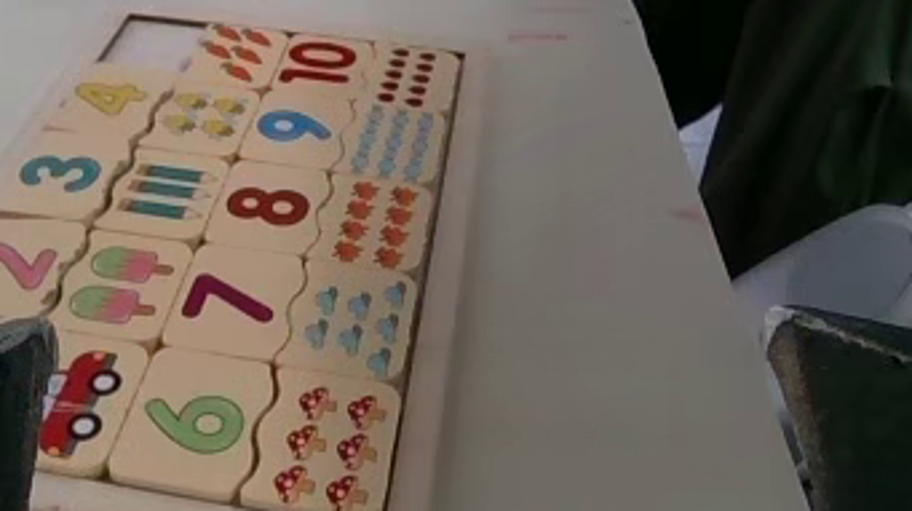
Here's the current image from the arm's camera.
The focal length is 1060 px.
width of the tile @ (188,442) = 2.5 centimeters
